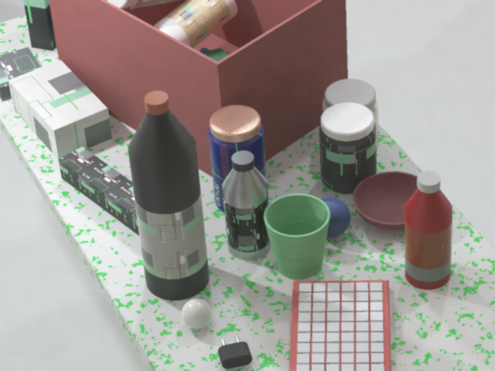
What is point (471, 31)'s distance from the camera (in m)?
3.89

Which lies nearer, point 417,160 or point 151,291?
point 151,291

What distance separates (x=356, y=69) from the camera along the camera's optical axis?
12.463ft

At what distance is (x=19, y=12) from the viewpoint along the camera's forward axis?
406.4 centimetres

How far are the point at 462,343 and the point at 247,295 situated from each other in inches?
11.83

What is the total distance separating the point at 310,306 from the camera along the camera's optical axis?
222.1cm

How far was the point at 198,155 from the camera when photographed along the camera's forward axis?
2467 millimetres

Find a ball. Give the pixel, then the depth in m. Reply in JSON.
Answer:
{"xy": [196, 313], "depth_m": 2.199}

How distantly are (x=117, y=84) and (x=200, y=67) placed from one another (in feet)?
0.77

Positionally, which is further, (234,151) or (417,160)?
(417,160)

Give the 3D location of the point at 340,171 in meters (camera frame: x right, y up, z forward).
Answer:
(0.133, 0.020, 2.387)

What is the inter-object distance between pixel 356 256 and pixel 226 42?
562 millimetres

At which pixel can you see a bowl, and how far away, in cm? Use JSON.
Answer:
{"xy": [384, 199], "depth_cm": 239.9}

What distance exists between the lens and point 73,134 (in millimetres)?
2508

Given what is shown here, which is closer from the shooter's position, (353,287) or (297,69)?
(353,287)

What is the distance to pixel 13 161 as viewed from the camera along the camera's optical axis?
3.61 metres

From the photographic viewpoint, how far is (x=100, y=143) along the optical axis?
8.353ft

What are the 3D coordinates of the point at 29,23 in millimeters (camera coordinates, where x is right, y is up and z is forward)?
(-355, 264, 2724)

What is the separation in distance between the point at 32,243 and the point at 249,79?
3.774 feet
